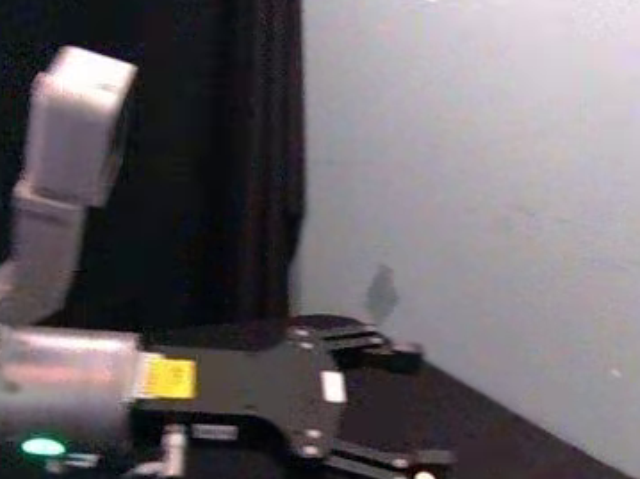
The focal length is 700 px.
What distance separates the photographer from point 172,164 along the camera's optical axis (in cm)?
95.7

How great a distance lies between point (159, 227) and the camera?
3.166ft

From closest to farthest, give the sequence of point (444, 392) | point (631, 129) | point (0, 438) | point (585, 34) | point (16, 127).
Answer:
point (0, 438) < point (631, 129) < point (585, 34) < point (444, 392) < point (16, 127)

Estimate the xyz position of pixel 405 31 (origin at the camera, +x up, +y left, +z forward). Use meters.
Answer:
(0.220, -0.092, 0.756)

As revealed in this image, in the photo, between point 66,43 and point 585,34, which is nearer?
point 585,34

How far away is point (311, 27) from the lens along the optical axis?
0.933m

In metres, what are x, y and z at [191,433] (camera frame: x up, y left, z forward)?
(-0.089, 0.058, 0.324)

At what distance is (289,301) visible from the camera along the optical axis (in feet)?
3.385

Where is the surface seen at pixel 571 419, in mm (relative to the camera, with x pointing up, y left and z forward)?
(-154, -216, 574)

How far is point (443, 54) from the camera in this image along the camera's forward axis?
70.1 cm

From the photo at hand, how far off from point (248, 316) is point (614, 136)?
60.2 cm

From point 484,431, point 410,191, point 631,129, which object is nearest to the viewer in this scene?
point 631,129

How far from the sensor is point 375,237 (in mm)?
832

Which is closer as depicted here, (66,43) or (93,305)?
(66,43)

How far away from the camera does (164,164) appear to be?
0.954 metres

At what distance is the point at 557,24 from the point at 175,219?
0.577m

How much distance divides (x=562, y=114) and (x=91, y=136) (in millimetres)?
436

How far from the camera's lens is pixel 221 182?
98.9 centimetres

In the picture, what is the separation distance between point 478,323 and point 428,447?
16.3 cm

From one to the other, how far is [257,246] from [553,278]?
1.589 feet

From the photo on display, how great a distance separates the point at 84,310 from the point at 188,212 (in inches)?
7.28

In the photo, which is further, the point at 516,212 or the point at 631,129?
the point at 516,212

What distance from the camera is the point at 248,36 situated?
947mm
